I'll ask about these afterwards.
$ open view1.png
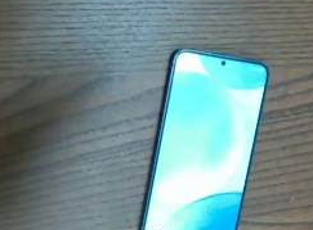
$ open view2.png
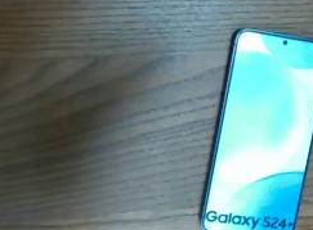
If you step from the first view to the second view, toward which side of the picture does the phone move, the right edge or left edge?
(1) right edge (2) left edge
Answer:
(1) right edge
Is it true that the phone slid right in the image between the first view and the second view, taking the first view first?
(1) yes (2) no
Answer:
(1) yes
